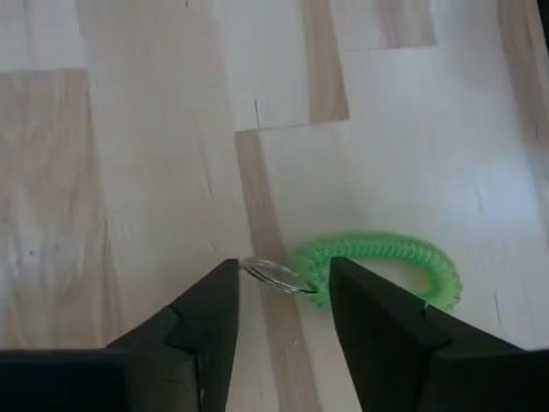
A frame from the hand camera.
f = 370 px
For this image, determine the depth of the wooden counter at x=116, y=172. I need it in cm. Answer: 11.4cm
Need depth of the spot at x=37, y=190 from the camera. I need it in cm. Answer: 10.7cm
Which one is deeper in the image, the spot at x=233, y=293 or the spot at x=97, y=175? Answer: The spot at x=97, y=175
